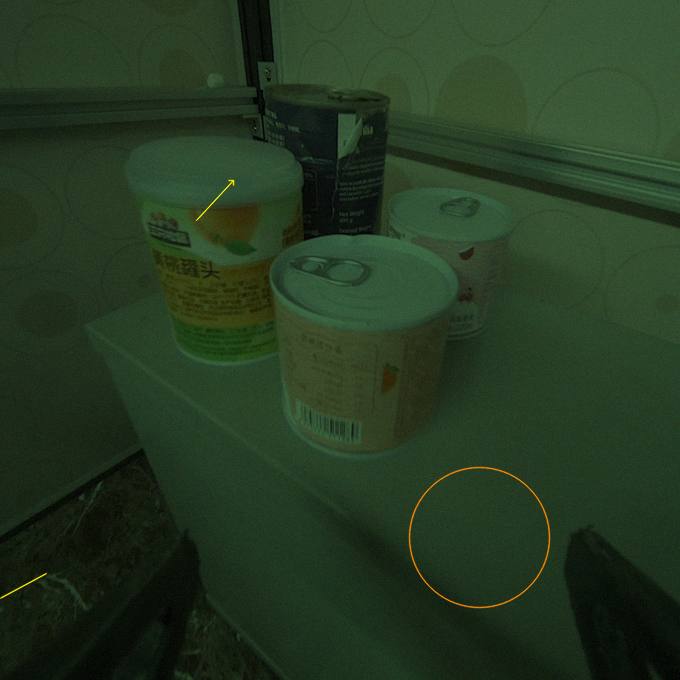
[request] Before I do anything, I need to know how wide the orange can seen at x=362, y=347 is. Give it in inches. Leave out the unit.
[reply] 2.5
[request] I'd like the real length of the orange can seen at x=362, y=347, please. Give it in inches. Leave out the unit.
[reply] 3.7
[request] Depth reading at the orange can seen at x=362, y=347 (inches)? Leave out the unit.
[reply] 5.1
